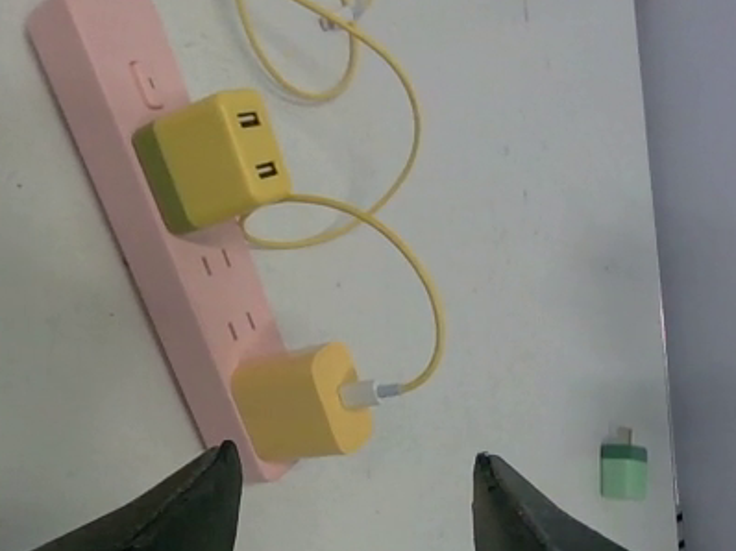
Sideways direction for the yellow plug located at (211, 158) to reach alignment with the gripper, in image terms: right.
Direction to move the gripper sideways, away from the pink power strip: right.
